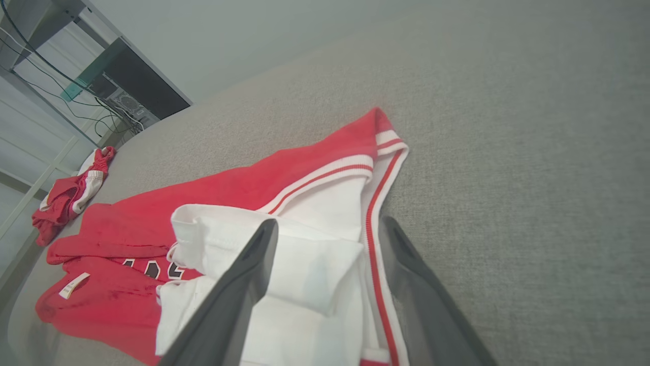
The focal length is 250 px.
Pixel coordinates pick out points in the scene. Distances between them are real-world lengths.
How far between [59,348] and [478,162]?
17.40 inches

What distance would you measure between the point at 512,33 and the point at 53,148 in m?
2.188

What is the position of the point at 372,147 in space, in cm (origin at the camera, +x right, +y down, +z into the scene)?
(3.1, -2.2, 15.6)

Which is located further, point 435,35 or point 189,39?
point 189,39

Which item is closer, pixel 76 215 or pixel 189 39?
pixel 76 215

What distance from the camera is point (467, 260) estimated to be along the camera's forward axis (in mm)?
121

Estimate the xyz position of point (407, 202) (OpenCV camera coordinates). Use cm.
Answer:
(5.0, 1.2, 15.0)

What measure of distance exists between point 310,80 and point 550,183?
24.1cm

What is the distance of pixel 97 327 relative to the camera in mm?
211

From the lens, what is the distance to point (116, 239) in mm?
264

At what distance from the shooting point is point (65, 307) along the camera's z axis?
0.794 feet

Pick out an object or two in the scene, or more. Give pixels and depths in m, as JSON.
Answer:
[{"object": "white sleeves", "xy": [315, 270], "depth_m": 0.123}]

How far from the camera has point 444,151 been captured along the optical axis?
159mm

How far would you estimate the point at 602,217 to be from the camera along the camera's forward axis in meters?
0.108

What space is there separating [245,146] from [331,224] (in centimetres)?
16.2

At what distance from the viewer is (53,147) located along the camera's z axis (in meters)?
1.457

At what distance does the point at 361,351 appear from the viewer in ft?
0.349

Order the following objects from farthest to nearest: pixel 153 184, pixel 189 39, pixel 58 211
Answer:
1. pixel 189 39
2. pixel 58 211
3. pixel 153 184
